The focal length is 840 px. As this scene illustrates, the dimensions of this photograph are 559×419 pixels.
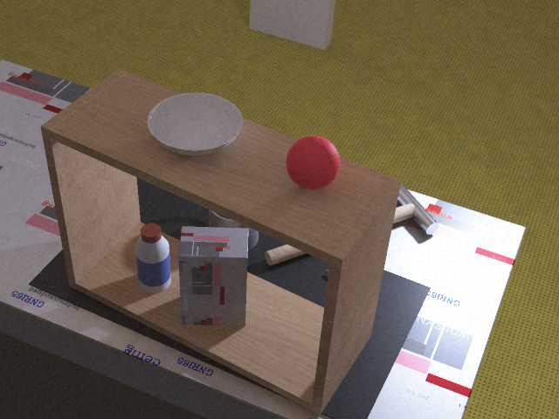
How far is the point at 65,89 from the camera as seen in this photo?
5.645 ft

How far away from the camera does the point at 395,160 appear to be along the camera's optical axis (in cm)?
284.7

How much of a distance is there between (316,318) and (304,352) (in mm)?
68

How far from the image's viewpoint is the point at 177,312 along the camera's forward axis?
1.28m

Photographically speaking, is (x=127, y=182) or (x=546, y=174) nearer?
(x=127, y=182)

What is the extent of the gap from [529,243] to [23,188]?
5.391 ft

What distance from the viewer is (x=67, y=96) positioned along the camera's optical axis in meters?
1.70

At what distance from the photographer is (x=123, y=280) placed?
52.23 inches

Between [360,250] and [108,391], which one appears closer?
[108,391]

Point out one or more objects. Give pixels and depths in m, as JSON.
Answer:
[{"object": "ball", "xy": [313, 162], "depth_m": 1.005}, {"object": "box", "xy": [213, 275], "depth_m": 1.193}, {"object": "bottle", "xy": [153, 259], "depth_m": 1.260}, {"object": "bowl", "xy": [195, 123], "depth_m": 1.132}]

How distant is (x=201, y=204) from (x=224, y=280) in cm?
19.4

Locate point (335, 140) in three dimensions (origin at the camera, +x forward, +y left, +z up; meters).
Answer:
(2.912, -0.195, 0.240)

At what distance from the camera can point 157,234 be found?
4.090 feet

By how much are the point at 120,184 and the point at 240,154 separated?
302mm

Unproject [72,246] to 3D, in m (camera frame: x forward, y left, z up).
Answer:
(1.270, 0.310, -0.056)

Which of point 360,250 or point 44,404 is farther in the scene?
point 360,250

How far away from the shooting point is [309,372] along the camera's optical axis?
1.22 meters

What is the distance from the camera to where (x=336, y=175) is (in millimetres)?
1033
